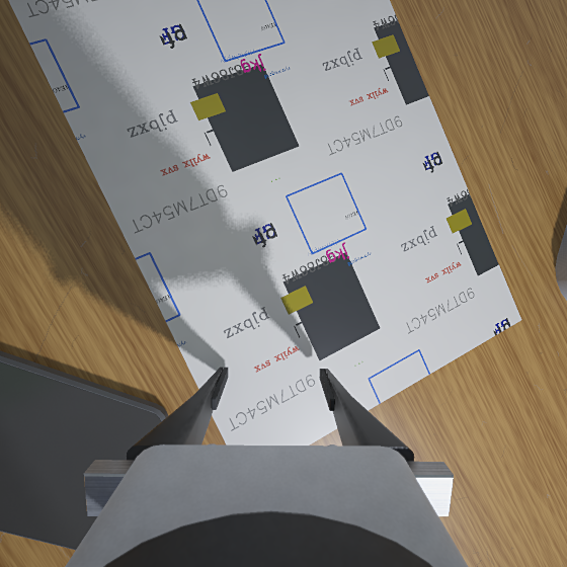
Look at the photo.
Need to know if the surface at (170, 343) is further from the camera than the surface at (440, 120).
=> No.
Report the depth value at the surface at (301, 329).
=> Around 17 centimeters.
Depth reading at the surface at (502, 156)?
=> Around 20 centimeters.
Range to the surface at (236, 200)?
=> Around 16 centimeters.
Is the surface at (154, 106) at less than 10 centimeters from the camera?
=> No.
